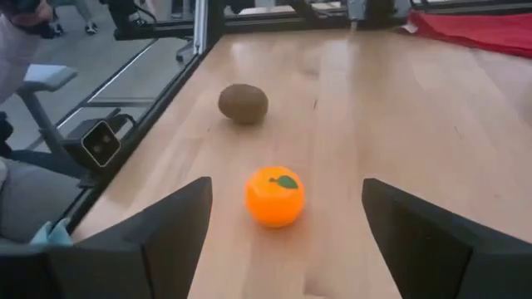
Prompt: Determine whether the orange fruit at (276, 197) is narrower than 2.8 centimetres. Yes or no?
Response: no

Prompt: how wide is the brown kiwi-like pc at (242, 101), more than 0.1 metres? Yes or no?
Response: no

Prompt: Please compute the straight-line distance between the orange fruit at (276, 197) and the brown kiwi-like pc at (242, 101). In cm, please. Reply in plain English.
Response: The 3D distance between the orange fruit at (276, 197) and the brown kiwi-like pc at (242, 101) comes to 16.0 centimetres.

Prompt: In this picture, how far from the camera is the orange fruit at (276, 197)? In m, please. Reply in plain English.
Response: Seen from the camera, the orange fruit at (276, 197) lies at a depth of 0.219 metres.

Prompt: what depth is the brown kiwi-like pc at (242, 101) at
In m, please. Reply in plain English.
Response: The estimated depth of the brown kiwi-like pc at (242, 101) from the camera is 0.340 metres.

